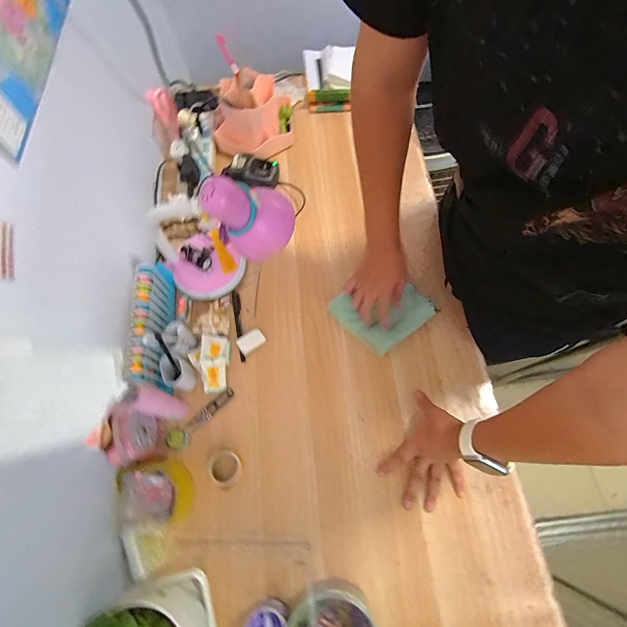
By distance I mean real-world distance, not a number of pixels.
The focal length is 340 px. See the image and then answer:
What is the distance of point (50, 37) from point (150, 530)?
687 mm

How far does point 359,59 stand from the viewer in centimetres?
37.4

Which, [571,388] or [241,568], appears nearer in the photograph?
[571,388]

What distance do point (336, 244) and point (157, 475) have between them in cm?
51.3

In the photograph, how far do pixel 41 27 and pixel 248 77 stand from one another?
36.6 centimetres

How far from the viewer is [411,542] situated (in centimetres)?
50.2

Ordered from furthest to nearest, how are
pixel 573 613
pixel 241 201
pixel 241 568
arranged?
pixel 573 613, pixel 241 568, pixel 241 201

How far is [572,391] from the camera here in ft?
0.940

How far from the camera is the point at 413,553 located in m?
0.497

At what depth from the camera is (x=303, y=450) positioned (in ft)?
1.826

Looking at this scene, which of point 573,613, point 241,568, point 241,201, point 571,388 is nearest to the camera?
point 571,388

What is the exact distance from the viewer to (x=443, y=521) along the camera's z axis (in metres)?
0.514

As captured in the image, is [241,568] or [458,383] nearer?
[241,568]

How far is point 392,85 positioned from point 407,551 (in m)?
0.610

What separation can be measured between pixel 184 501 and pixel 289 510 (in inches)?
6.42

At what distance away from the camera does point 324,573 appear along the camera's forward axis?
491 mm

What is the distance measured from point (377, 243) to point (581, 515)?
1243 millimetres

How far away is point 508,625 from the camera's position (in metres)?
0.465

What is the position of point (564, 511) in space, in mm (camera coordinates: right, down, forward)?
(837, 661, 1142)

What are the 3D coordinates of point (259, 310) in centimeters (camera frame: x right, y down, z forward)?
(-10.3, -0.6, 65.3)

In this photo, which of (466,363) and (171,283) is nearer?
(466,363)

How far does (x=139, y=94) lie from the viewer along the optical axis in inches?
29.44

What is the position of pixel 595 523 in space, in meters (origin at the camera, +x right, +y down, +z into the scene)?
(0.887, 0.660, 1.077)
